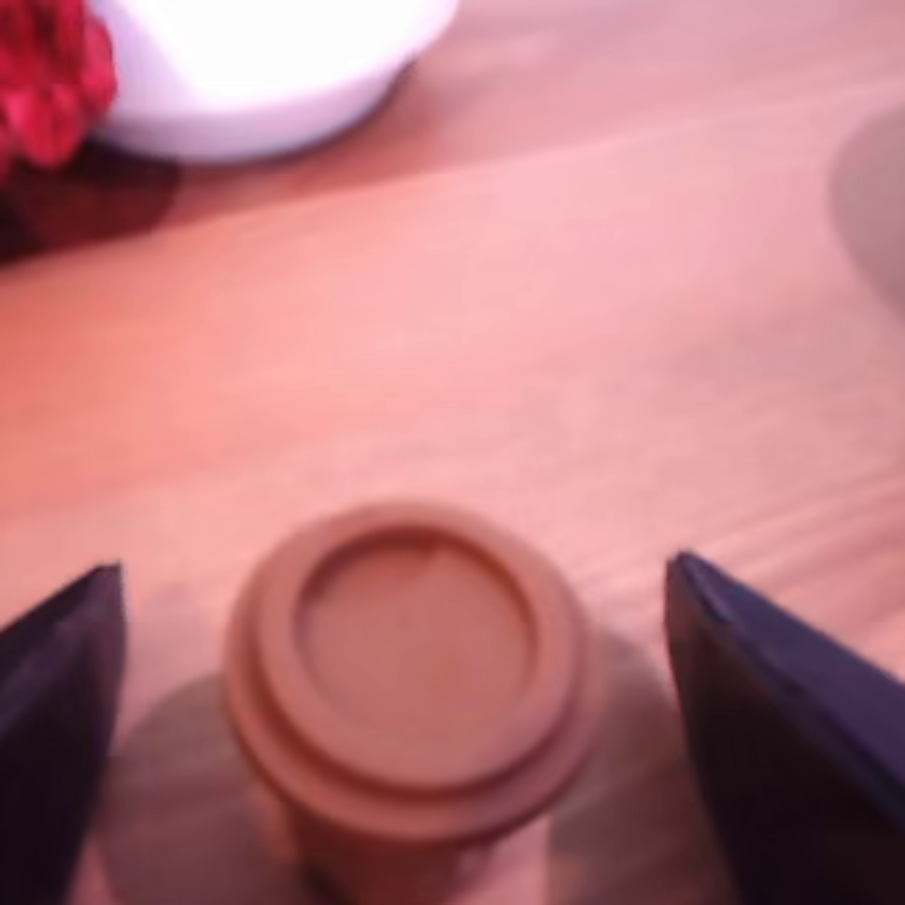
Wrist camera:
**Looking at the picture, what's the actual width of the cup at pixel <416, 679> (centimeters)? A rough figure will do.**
3

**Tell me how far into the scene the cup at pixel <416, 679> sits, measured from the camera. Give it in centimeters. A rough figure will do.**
10

